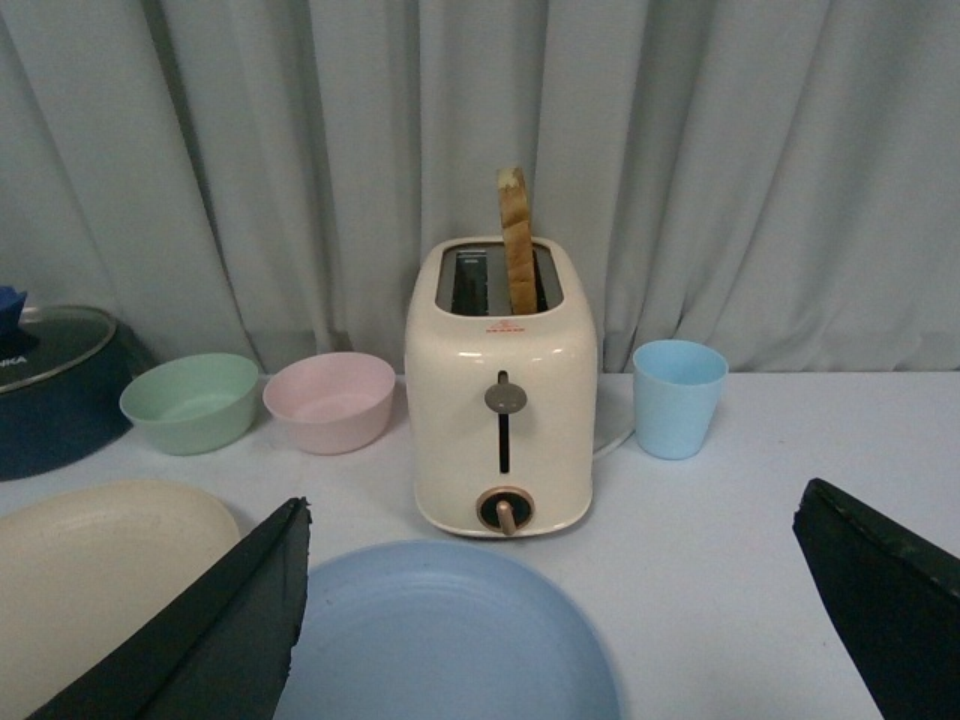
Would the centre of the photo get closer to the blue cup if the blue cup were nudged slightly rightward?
no
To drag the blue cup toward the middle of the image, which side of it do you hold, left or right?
left
